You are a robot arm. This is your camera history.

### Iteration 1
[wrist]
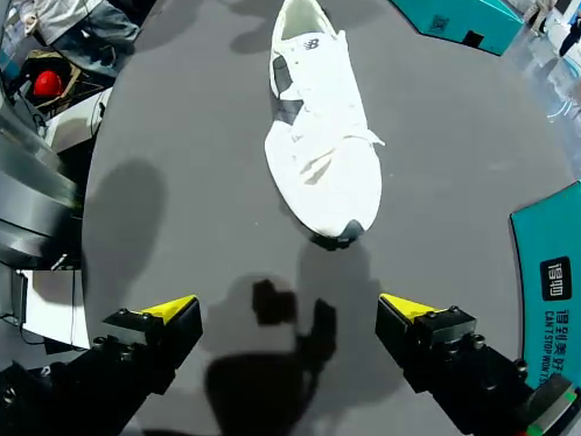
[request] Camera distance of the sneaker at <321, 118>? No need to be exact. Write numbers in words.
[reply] Twenty-two centimetres.
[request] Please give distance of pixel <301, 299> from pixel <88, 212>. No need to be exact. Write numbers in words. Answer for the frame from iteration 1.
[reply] Thirty-one centimetres.
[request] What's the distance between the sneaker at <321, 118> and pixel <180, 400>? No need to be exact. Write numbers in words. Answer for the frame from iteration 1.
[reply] Thirty-four centimetres.

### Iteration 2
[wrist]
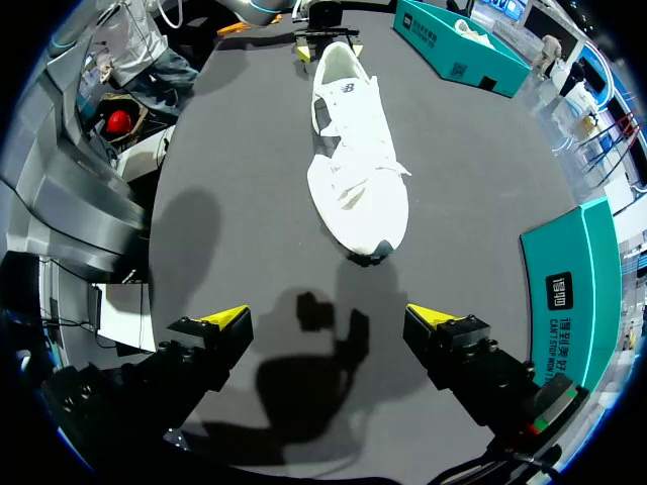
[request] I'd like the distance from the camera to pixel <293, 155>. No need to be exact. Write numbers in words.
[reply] Thirty centimetres.
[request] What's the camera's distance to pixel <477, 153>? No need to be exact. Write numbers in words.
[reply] Thirty centimetres.
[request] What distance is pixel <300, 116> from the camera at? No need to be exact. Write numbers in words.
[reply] Thirty-two centimetres.
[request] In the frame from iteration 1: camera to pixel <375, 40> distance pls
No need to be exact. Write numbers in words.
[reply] Thirty-four centimetres.

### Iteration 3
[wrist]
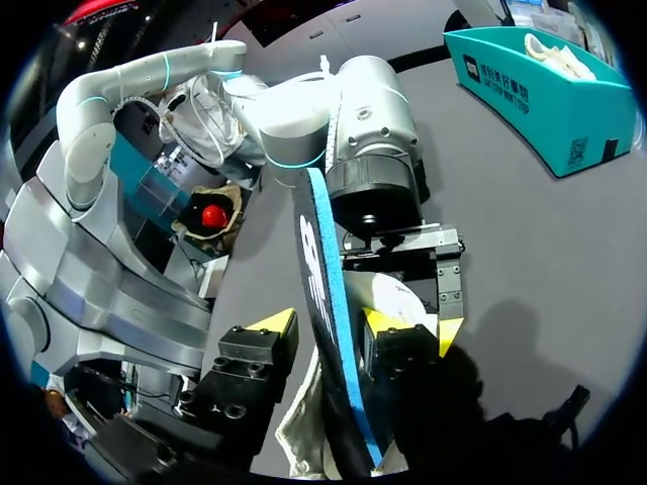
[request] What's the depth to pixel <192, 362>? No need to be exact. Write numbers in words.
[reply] Fifty-four centimetres.
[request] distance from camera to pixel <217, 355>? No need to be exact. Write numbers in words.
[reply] Thirty-one centimetres.

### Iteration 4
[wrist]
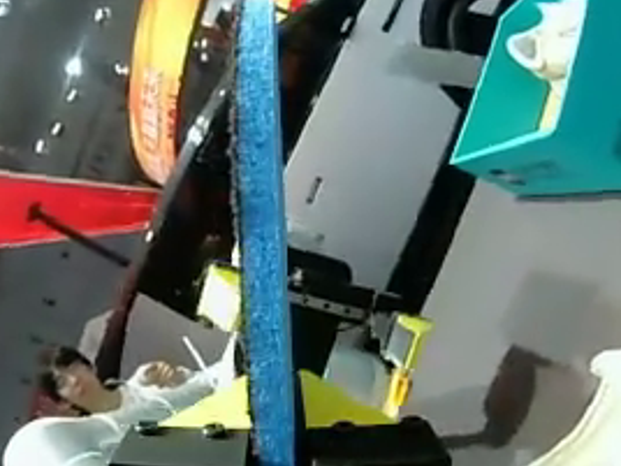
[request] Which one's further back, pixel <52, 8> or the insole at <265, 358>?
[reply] Pixel <52, 8>.
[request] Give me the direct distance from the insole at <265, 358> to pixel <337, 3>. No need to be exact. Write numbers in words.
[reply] Two hundred ninety-three centimetres.
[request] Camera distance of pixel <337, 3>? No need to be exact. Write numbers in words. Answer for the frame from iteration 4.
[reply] Two hundred sixty-seven centimetres.
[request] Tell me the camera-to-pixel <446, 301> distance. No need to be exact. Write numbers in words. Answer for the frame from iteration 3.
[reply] Fifteen centimetres.

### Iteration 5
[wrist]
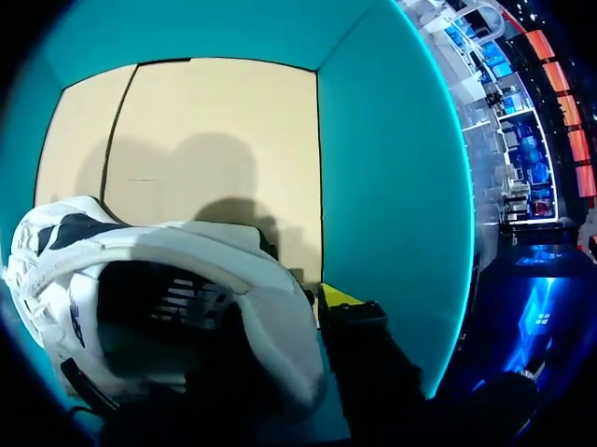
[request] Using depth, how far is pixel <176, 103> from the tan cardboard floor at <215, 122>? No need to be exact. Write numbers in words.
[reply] Five centimetres.
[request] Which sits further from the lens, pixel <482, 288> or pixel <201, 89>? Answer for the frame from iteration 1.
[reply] Pixel <201, 89>.
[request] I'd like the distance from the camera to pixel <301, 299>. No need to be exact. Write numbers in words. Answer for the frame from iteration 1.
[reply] Twenty-four centimetres.
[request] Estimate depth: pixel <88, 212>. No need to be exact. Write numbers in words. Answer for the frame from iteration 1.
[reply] Twenty-six centimetres.
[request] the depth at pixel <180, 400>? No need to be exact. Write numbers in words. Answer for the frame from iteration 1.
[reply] Twenty-one centimetres.
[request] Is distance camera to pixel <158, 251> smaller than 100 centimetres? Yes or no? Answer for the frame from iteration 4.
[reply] No.
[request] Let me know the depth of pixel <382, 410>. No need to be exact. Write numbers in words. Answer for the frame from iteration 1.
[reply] Twenty centimetres.
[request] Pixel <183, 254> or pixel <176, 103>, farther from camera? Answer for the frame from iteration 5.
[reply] Pixel <176, 103>.
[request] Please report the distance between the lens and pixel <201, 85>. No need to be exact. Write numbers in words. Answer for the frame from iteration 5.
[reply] Fourteen centimetres.
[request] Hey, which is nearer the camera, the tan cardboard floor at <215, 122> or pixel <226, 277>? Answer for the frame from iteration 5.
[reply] Pixel <226, 277>.
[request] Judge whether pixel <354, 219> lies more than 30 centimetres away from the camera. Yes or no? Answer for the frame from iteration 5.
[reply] No.
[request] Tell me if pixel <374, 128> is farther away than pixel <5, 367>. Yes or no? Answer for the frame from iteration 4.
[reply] No.
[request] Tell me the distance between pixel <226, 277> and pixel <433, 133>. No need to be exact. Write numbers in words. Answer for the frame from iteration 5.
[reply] Eleven centimetres.
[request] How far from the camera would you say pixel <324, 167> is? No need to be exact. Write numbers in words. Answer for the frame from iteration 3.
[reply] Thirty-four centimetres.
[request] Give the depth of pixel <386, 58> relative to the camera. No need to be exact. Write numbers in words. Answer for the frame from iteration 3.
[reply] One hundred fifty-nine centimetres.
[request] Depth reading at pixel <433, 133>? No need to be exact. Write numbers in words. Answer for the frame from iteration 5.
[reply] Seven centimetres.
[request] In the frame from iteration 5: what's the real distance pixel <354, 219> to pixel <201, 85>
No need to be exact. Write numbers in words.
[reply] Eighteen centimetres.
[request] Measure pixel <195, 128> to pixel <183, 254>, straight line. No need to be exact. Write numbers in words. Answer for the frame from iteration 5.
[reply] Twelve centimetres.
